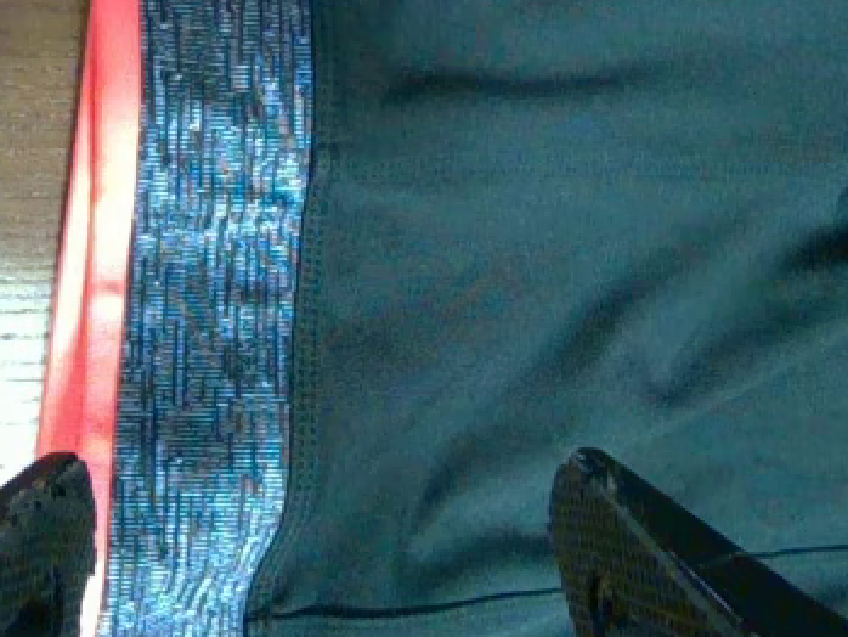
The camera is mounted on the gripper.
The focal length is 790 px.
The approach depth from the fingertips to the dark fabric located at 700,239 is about 4.8 in.
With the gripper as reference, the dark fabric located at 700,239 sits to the right.
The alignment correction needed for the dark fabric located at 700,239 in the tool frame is 4.1 in to the right and 1.2 in down.
